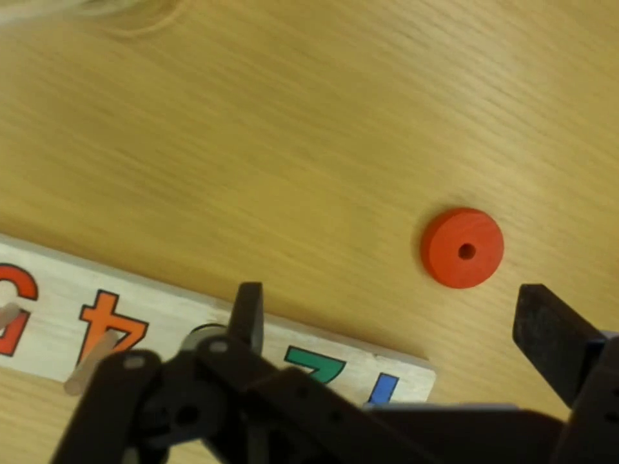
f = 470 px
quick q: the number board seen at x=164, y=321 farther from cam than the surface at x=238, y=371?
[a] Yes [b] No
Answer:
[a] Yes
Say how far the number board seen at x=164, y=321 is from the surface at x=68, y=158.
[a] 37 centimeters [b] 79 centimeters [c] 17 centimeters [d] 8 centimeters
Answer:
[d] 8 centimeters
How far from the camera would you say the surface at x=465, y=250 is?
[a] 83 centimeters [b] 163 centimeters [c] 43 centimeters [d] 22 centimeters
Answer:
[d] 22 centimeters
Which is nearest the camera out of the surface at x=552, y=426 and the surface at x=527, y=339?
[a] the surface at x=552, y=426 [b] the surface at x=527, y=339
Answer:
[a] the surface at x=552, y=426
In this picture, how far from the camera is the surface at x=68, y=158?
[a] 20 centimeters [b] 12 centimeters [c] 33 centimeters
Answer:
[a] 20 centimeters
Range to the surface at x=363, y=55?
[a] 4 centimeters [b] 43 centimeters [c] 9 centimeters [d] 20 centimeters
Answer:
[d] 20 centimeters
